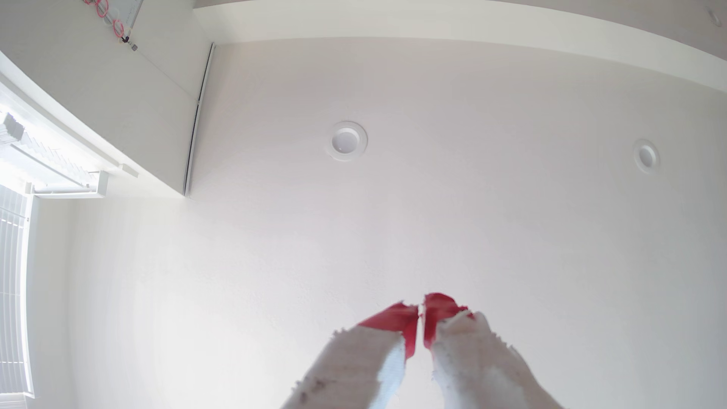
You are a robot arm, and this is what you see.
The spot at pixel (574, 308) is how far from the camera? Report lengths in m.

About 0.743m.

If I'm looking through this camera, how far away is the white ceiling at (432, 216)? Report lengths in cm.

About 79.1cm.

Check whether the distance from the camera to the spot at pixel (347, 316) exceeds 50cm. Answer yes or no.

Yes.

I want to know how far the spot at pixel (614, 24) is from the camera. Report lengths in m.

About 0.726m.

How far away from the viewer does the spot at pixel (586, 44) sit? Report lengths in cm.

About 80.3cm.

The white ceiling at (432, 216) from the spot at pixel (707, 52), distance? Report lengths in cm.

About 73.7cm.

